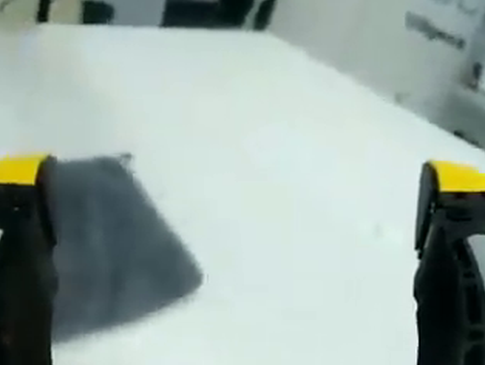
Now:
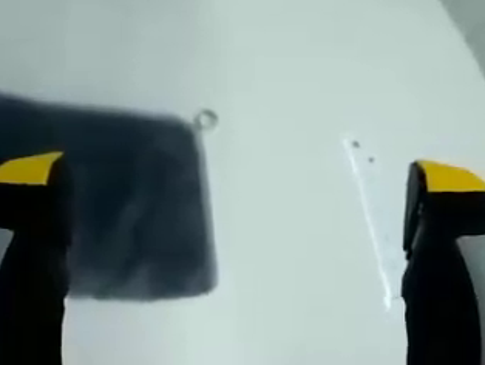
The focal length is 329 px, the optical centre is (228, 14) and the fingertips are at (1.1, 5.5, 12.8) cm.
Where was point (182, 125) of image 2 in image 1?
[114, 162]
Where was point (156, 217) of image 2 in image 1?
[126, 230]
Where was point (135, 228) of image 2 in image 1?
[107, 244]
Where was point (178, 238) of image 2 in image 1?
[156, 245]
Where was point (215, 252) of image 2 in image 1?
[193, 255]
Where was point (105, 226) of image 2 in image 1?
[80, 248]
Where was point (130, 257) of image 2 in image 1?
[114, 268]
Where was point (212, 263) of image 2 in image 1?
[193, 263]
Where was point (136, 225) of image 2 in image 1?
[107, 242]
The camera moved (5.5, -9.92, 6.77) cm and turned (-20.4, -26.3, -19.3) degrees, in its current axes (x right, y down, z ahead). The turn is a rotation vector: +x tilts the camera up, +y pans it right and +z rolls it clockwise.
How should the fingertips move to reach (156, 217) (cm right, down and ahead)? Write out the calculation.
Same point in image 1: (126, 230)
Lens distortion: noticeable, but triangulation still works here
Without the rotation = (126, 230) rotated by (20.4, 26.3, 19.3) degrees = (246, 69)
Disparity in y = 69 - 217 = -148 px
Pixels from centre = 69 - 14 = 55 px
Depth = (focal length × move down - pixels from centre × move ahead) / disparity = (329 × (-9.92) - 55 × 6.77) / (-148) = (-3263.68 - 372.35) / (-148) = -3636.03 / (-148) = 24.6 cm
Right of the camera ≈ -6.3 cm
Down from the camera ≈ 18.0 cm
Offset = (right, down, depth) - fingertips = (-6.3, 18.0, 24.6) - (1.1, 5.5, 12.8) = (-7.4, 12.5, 11.8) cm
Between the fingers? no
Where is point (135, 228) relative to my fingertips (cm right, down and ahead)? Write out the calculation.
Same point in image 1: (107, 244)
Lens distortion: noticeable, but triangulation still works here
Without the rotation = (107, 244) rotated by (20.4, 26.3, 19.3) degrees = (230, 71)
Disparity in y = 71 - 228 = -157 px
Pixels from centre = 71 - 14 = 57 px
Depth = (focal length × move down - pixels from centre × move ahead) / disparity = (329 × (-9.92) - 57 × 6.77) / (-157) = (-3263.68 - 385.89) / (-157) = -3649.57 / (-157) = 23.2 cm
Right of the camera ≈ -8.1 cm
Down from the camera ≈ 18.5 cm
Offset = (right, down, depth) - fingertips = (-8.1, 18.5, 23.2) - (1.1, 5.5, 12.8) = (-9.2, 13.0, 10.4) cm
Between the fingers? no
